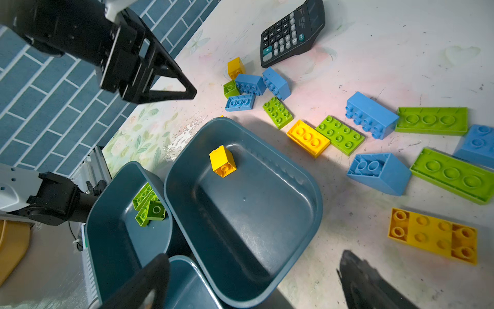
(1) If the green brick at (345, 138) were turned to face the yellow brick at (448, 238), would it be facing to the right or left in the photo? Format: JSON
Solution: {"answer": "right"}
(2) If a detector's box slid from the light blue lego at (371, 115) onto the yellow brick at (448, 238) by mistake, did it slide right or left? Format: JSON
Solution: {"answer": "right"}
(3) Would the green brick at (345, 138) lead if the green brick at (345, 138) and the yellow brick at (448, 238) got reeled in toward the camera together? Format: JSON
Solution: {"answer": "no"}
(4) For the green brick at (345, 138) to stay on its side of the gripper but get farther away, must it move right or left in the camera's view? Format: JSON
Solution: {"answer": "right"}
